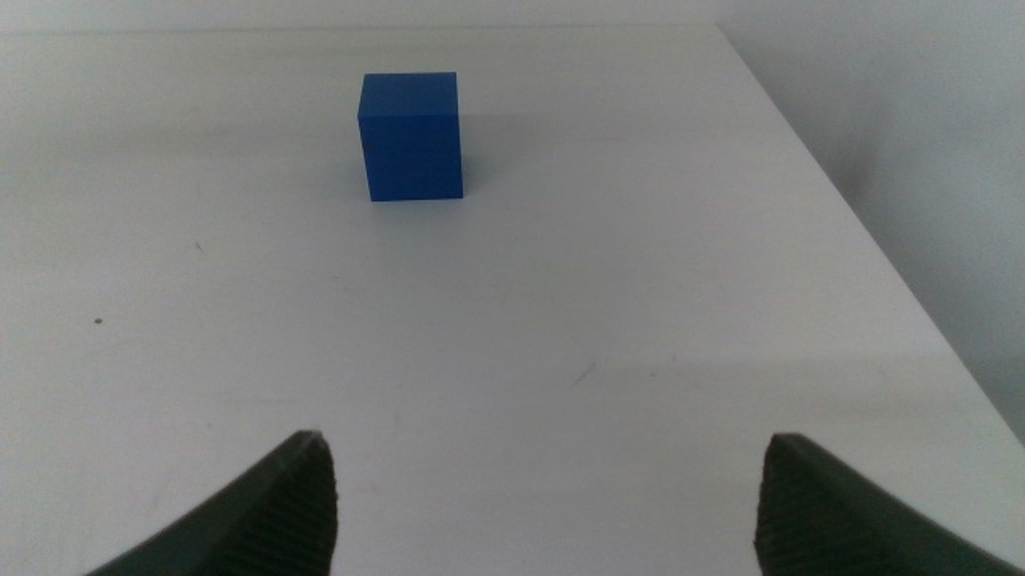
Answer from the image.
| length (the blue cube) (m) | 0.07 |
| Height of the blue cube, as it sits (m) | 0.05 |
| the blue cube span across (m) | 0.05 |
